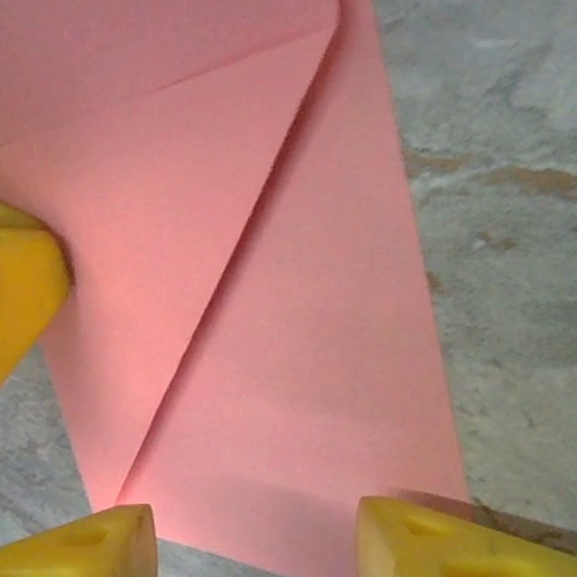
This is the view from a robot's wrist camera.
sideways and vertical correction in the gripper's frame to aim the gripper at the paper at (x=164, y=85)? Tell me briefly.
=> Move 0.014 metres to the left and 0.061 metres up.
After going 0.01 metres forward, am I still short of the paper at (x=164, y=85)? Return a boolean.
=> True
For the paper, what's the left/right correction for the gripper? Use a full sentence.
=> Measured sideways from the fingers, the position of the paper is 0.014 metres to the left.
